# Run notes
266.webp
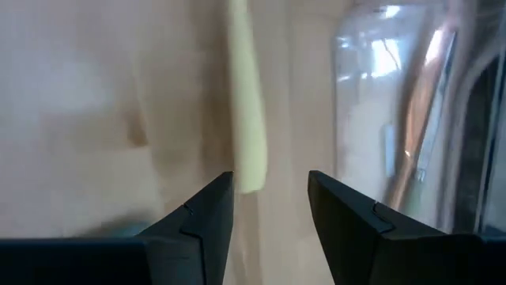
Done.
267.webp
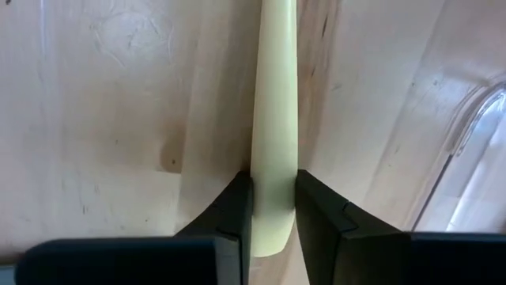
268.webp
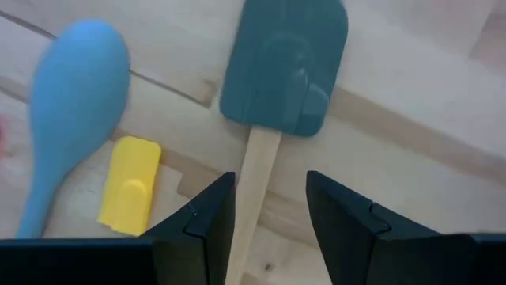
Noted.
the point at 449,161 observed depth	0.153 meters
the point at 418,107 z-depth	0.151 meters
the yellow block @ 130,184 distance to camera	0.156 meters
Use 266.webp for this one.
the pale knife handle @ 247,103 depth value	0.148 meters
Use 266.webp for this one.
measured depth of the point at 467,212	0.250 meters
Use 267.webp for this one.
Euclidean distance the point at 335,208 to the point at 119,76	0.077 meters
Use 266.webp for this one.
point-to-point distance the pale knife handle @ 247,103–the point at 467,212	0.254 meters
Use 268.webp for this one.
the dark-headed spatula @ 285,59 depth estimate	0.143 meters
